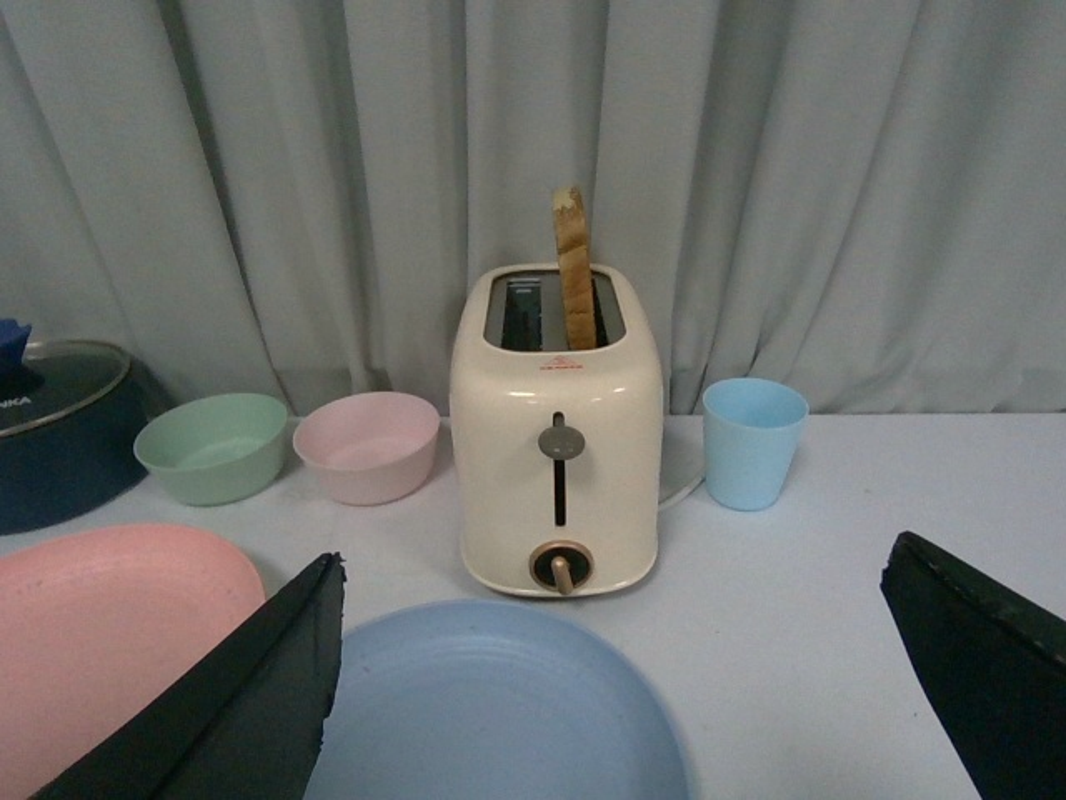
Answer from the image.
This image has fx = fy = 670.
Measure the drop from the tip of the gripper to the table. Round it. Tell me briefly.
The fingertips are 26 cm off the table.
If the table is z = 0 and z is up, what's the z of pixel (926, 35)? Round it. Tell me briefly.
Measured up from the table, pixel (926, 35) is at 32 cm.
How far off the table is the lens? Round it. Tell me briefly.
The camera is 33 cm above the table.
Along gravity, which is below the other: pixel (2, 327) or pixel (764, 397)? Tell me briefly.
The one that's lower is pixel (764, 397).
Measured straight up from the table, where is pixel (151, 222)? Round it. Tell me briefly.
Pixel (151, 222) is 20 cm above the table.
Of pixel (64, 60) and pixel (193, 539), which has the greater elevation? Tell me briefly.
The one that's higher is pixel (64, 60).
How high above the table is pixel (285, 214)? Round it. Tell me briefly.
Measured up from the table, pixel (285, 214) is at 20 cm.
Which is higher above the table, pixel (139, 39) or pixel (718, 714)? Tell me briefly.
Of pixel (139, 39) and pixel (718, 714), pixel (139, 39) is higher.
